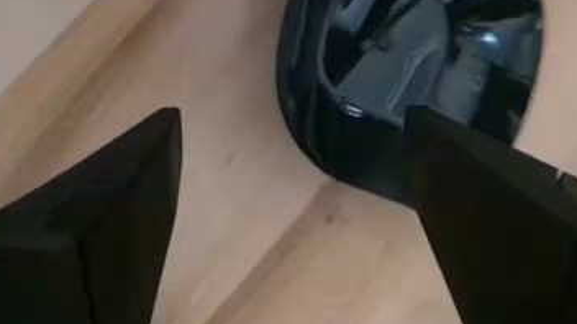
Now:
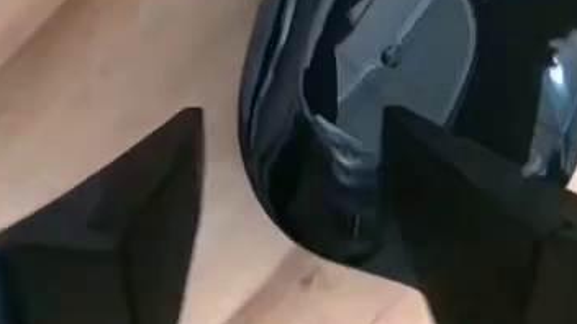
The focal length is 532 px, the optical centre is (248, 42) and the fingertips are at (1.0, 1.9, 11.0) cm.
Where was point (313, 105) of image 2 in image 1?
[331, 79]
